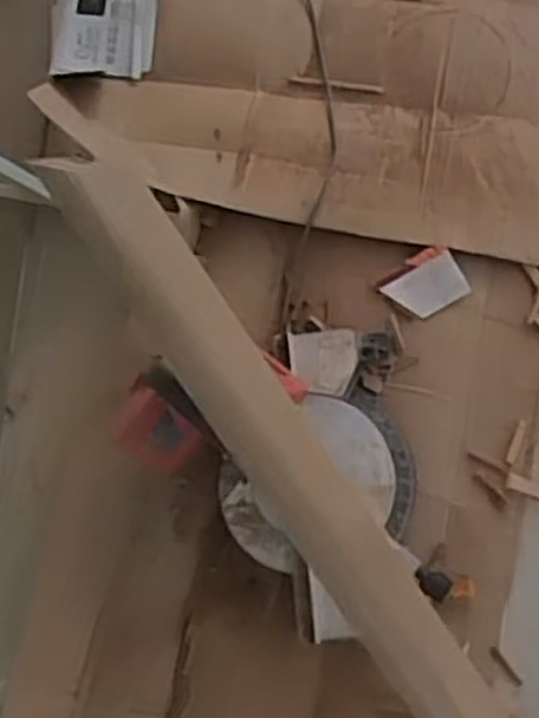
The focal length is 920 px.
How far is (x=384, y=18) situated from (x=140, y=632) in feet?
3.276

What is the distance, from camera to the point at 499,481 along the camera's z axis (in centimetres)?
131.5

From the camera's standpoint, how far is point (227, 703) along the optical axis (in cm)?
132.8

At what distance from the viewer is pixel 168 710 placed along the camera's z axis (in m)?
1.324

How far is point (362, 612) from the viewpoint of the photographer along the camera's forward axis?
1.227 ft

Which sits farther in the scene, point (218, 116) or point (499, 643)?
point (218, 116)

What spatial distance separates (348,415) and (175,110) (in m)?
0.550

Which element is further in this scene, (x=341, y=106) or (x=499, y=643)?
(x=341, y=106)

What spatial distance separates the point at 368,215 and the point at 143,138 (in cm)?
36.3

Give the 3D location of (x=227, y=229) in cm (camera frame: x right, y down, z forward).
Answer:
(-6.2, -19.9, 139.9)

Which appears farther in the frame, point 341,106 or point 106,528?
point 341,106

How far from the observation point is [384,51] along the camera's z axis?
1421mm

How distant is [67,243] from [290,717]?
76.0cm

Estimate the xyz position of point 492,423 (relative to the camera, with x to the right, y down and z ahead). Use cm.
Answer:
(32.8, 9.4, 133.1)

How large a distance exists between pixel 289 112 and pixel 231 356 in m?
1.117

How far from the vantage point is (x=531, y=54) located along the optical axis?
138.6 centimetres

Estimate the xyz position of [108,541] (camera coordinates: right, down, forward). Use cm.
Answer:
(-21.6, 24.6, 130.0)

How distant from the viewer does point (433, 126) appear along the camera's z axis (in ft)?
4.613

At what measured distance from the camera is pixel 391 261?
1.378 m

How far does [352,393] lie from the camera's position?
4.376ft

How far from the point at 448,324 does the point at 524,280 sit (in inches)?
5.28
